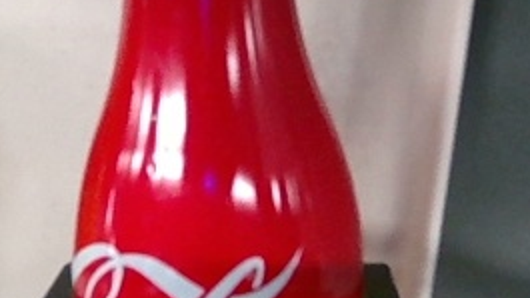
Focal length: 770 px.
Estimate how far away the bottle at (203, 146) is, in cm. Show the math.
Physical span ≈ 3.8 cm
Endpoints: (93, 146), (339, 146)
Apparent span = 339 - 93 = 246 px
Depth = focal length · physical span / apparent span = 770 · 3.8 / 246 = 11.9 cm
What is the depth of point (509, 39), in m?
0.188
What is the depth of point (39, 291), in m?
0.200
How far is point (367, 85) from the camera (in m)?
0.190
